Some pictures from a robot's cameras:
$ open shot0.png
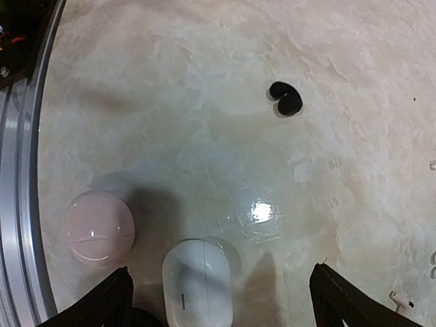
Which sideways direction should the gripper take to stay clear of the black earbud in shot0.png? left
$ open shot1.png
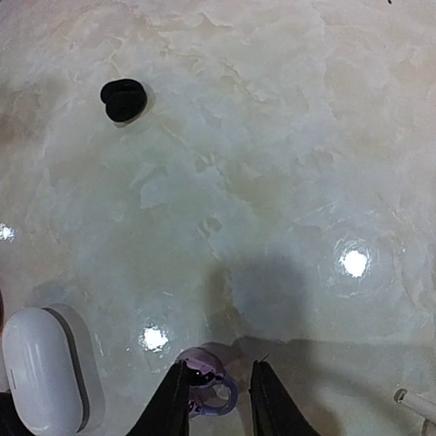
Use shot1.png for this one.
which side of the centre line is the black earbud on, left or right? left
